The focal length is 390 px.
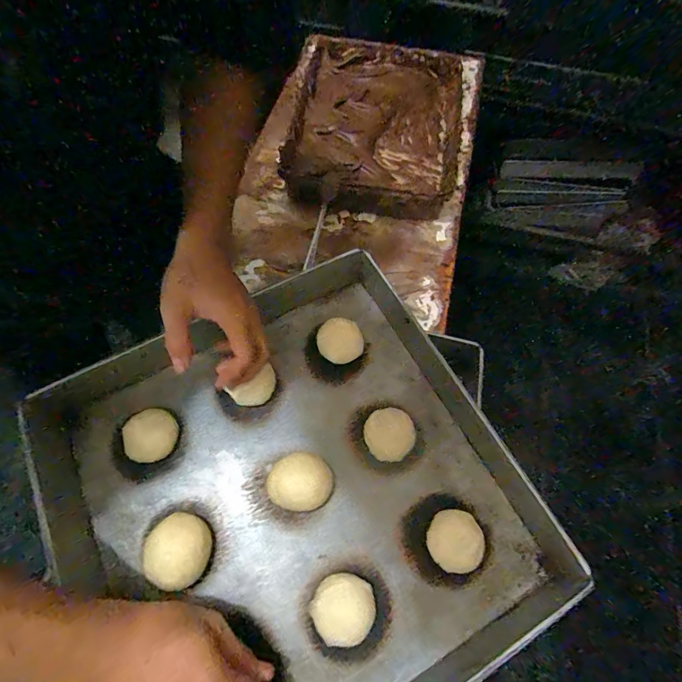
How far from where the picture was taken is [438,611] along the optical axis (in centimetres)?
37.6

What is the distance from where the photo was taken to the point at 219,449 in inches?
17.12

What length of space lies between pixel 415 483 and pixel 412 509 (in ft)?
0.088

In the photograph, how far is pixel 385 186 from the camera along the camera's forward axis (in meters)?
0.695

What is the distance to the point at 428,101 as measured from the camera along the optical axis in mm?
740

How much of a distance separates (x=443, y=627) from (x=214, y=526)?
9.65 inches

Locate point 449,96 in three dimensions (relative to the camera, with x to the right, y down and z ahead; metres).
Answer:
(0.203, -0.457, 0.729)

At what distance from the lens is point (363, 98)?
73.7 cm

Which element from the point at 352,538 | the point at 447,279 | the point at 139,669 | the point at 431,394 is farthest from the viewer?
the point at 447,279

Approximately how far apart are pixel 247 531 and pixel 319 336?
0.228 m

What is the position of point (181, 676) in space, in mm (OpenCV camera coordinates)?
(-114, 239, 277)

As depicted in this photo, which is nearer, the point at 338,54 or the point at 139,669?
the point at 139,669

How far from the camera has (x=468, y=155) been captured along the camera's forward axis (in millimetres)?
718

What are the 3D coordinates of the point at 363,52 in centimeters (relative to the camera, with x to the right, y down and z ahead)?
(4.3, -56.1, 75.8)

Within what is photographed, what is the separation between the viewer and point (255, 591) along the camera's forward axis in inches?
15.10

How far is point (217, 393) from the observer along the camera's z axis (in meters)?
0.459

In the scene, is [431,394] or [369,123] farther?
[369,123]

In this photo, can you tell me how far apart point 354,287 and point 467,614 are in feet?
1.237

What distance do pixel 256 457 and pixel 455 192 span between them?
52.9 cm

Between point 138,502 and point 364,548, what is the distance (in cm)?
24.1

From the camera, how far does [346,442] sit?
0.445 m

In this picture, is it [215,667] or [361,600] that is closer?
[215,667]

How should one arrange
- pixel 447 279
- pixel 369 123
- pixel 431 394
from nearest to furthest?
1. pixel 431 394
2. pixel 447 279
3. pixel 369 123
